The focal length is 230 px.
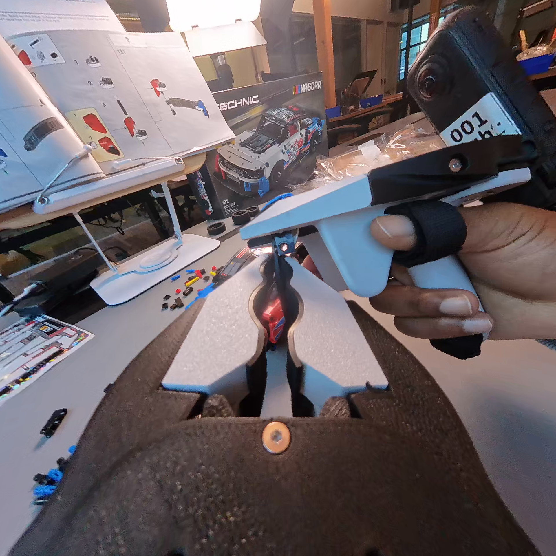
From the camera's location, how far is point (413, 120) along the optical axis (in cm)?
117.8

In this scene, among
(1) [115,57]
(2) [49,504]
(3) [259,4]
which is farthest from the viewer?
(3) [259,4]

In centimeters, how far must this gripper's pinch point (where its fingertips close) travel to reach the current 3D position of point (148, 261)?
40.3

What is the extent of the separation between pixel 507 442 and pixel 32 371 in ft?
1.482

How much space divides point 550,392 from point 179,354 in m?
0.241

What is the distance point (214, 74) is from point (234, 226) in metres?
0.373

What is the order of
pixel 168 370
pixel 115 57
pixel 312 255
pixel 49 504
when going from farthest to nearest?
pixel 115 57
pixel 312 255
pixel 168 370
pixel 49 504

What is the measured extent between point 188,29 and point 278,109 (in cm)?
24.2

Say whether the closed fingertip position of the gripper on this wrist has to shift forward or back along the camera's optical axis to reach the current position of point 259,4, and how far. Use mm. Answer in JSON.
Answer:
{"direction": "forward", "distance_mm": 368}

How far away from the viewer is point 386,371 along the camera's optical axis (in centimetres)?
6.8

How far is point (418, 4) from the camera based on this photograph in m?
4.460

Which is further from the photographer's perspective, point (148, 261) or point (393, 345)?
point (148, 261)

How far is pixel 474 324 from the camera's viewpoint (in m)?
0.126

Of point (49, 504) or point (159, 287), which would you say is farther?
point (159, 287)

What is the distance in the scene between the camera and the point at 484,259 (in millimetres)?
119

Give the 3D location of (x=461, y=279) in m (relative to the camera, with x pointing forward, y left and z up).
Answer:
(0.134, -0.105, -0.001)

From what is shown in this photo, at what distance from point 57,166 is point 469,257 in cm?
44.3

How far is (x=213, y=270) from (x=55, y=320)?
25.7 centimetres

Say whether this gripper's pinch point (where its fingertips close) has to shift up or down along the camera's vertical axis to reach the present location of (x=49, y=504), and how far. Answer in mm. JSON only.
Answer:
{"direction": "down", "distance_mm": 57}

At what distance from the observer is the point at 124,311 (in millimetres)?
352

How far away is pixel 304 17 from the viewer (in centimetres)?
367.4

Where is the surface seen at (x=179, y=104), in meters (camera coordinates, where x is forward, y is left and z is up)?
(0.413, 0.175, 0.306)

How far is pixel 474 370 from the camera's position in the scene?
0.597 feet

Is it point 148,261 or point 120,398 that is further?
point 148,261

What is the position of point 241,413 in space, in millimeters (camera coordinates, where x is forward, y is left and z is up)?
(191, 30, -111)

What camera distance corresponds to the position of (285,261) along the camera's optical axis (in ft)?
0.401

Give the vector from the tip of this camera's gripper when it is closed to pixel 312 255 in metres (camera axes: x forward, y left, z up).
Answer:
(0.018, -0.025, 0.002)
